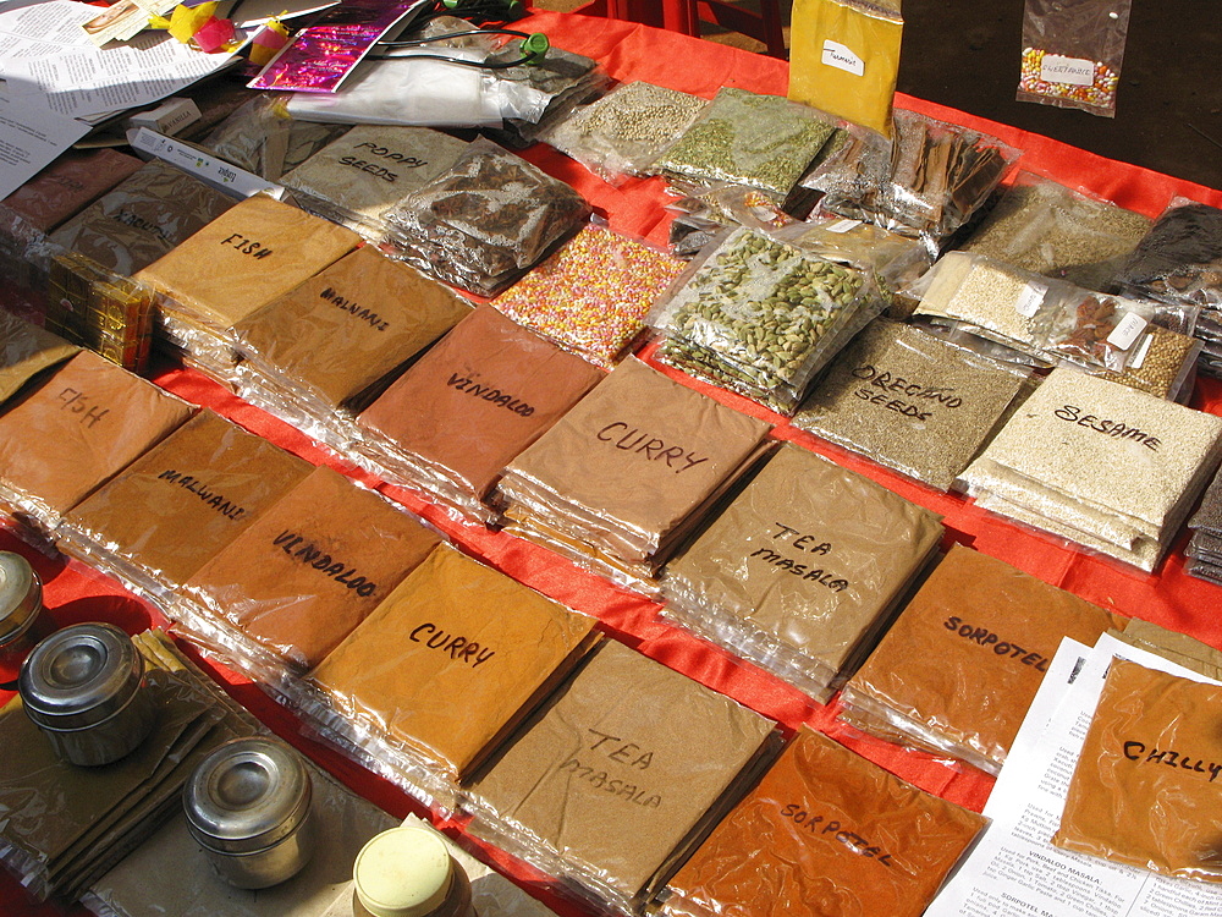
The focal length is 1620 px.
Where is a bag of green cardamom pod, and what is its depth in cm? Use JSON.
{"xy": [763, 317], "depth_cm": 108.3}
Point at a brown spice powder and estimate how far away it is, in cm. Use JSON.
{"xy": [620, 769], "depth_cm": 88.7}
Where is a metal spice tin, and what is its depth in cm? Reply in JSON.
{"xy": [252, 811], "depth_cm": 82.9}
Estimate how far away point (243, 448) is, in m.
1.043
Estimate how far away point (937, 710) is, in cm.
90.9
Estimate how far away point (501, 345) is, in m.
1.095
